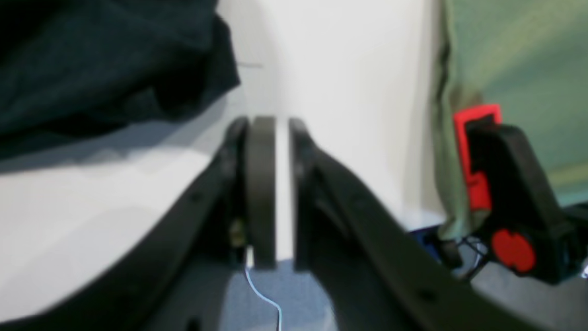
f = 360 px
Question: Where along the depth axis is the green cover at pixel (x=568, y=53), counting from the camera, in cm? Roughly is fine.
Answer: 23 cm

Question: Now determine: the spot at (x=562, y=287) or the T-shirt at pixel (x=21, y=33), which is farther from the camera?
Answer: the spot at (x=562, y=287)

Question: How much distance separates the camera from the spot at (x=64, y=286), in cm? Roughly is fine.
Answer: 14 cm

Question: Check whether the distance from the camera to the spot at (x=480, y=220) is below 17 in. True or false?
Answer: true

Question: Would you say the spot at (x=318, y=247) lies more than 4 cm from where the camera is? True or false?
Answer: true

